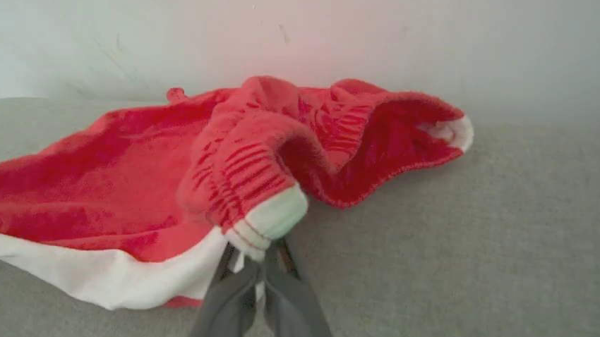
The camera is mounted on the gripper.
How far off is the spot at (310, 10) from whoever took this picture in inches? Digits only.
11.6

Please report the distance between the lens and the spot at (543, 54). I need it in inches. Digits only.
11.0

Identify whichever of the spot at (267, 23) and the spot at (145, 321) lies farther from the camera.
spot at (267, 23)

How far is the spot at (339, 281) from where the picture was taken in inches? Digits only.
7.1

